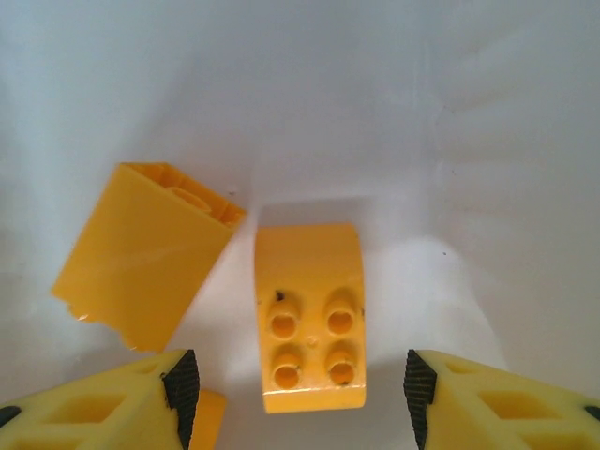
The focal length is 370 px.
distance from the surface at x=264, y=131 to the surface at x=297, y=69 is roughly 0.021 m
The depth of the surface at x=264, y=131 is 0.115 m.
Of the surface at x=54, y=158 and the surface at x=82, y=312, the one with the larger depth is the surface at x=54, y=158.
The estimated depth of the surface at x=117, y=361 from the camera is 0.128 m.
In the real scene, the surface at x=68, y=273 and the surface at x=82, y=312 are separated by 0.011 m, point to point.
